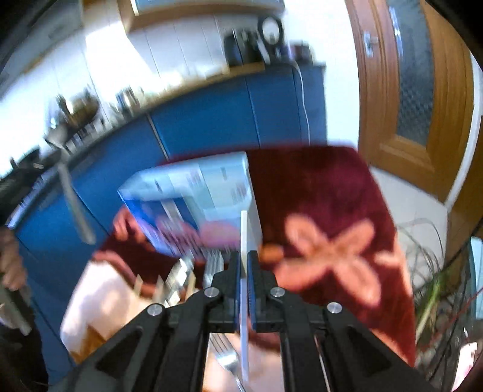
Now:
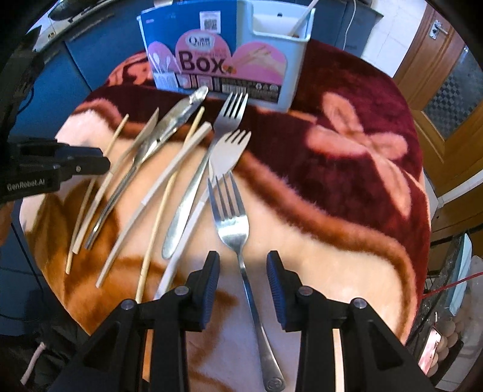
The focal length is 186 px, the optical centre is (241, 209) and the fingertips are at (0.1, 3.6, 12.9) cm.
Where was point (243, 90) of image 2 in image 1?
[216, 250]
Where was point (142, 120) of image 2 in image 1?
[151, 283]
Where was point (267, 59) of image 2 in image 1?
[224, 232]
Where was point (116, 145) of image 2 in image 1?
[137, 301]
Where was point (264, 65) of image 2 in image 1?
[224, 236]
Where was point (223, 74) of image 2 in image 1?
[199, 245]
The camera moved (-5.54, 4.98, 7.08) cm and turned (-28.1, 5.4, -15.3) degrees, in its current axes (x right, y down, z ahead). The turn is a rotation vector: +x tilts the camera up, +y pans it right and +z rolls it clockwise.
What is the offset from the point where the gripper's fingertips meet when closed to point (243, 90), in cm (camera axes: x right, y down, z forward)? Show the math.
Match in image 1: (216, 250)
Lens distortion: too large to triangulate
Depth by eye ~ 16.4 cm
Right of the camera ~ 0.1 cm
Down from the camera ~ -12.4 cm
From the fingertips = (right, down, depth) - fingertips = (0.1, -12.4, 16.4) - (0.1, 3.6, 12.9) = (0.0, -16.0, 3.5) cm
Would closing now pinch that exact spot? no
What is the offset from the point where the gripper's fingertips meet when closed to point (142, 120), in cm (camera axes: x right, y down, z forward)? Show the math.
Match in image 1: (151, 283)
Lens distortion: too large to triangulate
Depth by eye ~ 17.1 cm
Right of the camera ~ -11.3 cm
Down from the camera ~ -10.0 cm
From the fingertips = (right, down, depth) - fingertips = (-11.3, -10.0, 17.1) - (0.1, 3.6, 12.9) = (-11.4, -13.6, 4.2) cm
Would closing now pinch that exact spot? no
